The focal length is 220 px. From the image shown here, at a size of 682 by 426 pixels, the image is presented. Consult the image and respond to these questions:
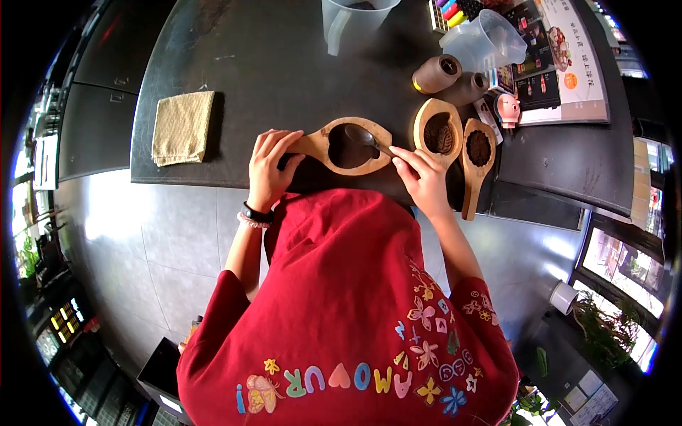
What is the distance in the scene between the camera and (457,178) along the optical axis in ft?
1.398

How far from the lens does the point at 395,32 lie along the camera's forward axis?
323 millimetres

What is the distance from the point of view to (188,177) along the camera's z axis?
1.143 ft

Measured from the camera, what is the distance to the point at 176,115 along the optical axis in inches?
11.93

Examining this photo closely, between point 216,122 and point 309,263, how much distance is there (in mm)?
323

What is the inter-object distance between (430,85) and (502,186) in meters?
0.297

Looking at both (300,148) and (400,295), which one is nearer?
(400,295)

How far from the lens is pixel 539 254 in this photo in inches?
65.28

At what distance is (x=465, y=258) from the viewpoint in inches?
13.28

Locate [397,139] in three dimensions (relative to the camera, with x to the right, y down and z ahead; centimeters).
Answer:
(9.5, -14.7, 37.7)

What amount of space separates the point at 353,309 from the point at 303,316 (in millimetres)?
49

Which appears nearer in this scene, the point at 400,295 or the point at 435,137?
the point at 400,295

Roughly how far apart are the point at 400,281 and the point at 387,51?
0.417 meters

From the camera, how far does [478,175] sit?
1.269 ft

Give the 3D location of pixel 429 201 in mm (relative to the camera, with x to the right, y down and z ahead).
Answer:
(129, -28, 322)

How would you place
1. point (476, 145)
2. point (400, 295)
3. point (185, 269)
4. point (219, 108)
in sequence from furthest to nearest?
point (185, 269) > point (476, 145) > point (219, 108) > point (400, 295)

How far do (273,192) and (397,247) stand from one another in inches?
8.15

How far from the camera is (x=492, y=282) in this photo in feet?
5.193

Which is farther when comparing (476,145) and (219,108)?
(476,145)

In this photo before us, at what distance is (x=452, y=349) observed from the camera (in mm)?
180

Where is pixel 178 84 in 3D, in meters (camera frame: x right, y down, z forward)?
(-0.354, -0.284, 0.289)

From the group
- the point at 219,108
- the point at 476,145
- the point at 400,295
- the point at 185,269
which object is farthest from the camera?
the point at 185,269

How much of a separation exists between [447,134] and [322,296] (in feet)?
1.218
